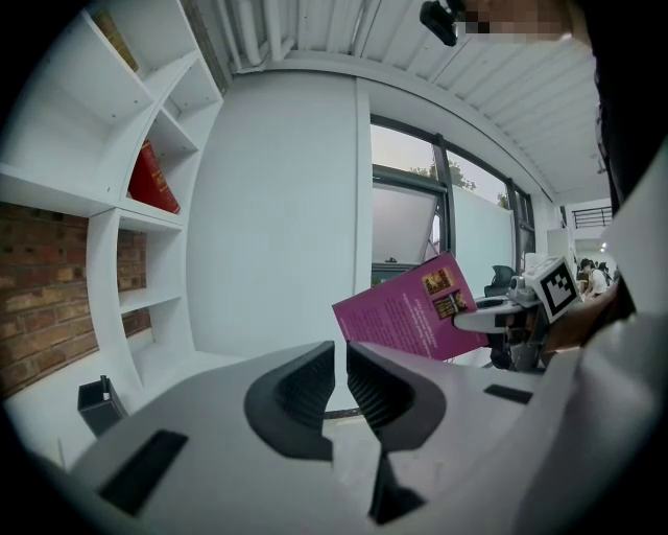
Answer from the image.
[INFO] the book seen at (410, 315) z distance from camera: 23.4 centimeters.
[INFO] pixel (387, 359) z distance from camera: 7.7 centimeters.
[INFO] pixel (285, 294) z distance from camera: 83.0 centimeters.
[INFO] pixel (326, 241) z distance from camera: 86.3 centimeters.
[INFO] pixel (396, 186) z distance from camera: 125.3 centimeters.
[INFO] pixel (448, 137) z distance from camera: 126.8 centimeters.
